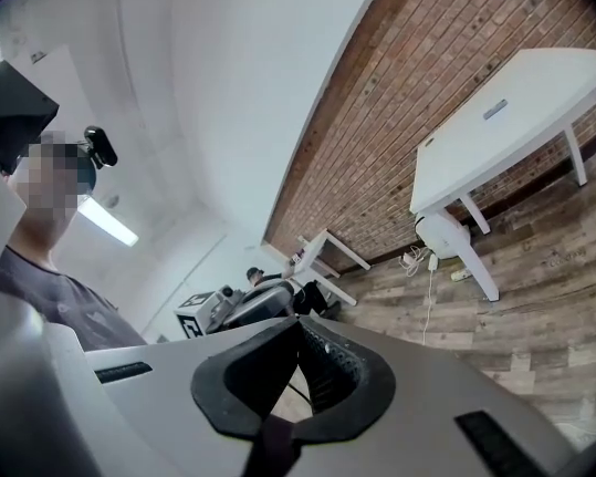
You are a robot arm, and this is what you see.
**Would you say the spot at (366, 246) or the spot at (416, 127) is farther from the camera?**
spot at (366, 246)

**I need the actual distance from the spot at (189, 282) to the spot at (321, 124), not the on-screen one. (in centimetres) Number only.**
325

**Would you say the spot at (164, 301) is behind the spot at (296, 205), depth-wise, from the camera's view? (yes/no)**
Yes.

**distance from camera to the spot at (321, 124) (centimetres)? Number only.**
107

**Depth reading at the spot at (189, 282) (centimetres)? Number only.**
277

